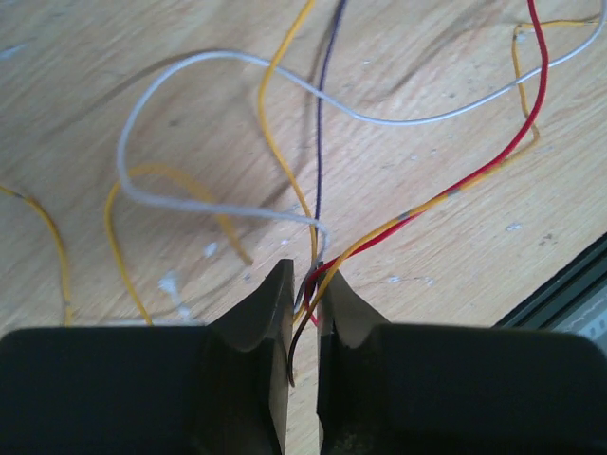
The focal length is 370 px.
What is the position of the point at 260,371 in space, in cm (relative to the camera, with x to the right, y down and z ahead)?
(-0.7, 2.2, 5.7)

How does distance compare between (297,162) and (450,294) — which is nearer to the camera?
(297,162)

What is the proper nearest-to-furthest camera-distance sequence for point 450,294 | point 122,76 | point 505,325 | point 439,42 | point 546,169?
point 122,76 < point 439,42 < point 546,169 < point 450,294 < point 505,325

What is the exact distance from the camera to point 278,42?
132 mm

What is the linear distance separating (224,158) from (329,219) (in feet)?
0.192

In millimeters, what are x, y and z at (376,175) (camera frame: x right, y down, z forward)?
(34, -25, 174)

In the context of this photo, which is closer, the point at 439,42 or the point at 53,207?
the point at 53,207

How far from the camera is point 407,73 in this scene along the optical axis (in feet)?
0.507

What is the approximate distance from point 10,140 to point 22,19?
3.7cm

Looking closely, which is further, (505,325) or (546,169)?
(505,325)

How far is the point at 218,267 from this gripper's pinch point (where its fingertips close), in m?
0.037

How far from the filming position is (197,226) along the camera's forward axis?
15.5cm

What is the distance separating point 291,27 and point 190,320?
0.439 feet

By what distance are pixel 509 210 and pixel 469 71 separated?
9.6 centimetres

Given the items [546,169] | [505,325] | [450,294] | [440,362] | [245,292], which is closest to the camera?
[440,362]

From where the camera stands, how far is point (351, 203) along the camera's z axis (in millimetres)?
177

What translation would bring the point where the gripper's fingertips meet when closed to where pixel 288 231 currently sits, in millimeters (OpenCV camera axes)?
(-1, -16, 22)

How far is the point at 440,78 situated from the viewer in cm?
16.1

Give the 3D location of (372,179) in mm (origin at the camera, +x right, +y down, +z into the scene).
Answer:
(32, -23, 175)

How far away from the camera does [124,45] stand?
0.381ft

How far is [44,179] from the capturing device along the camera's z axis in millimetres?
126

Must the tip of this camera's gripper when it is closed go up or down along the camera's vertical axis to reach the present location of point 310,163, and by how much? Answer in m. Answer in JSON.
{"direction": "up", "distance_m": 0.046}

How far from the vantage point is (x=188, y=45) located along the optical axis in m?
0.122

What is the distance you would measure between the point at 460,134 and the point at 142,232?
0.152 metres

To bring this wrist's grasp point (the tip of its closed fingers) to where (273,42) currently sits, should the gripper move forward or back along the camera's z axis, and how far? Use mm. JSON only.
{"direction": "back", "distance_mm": 19}

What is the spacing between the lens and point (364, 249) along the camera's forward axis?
19.5 cm
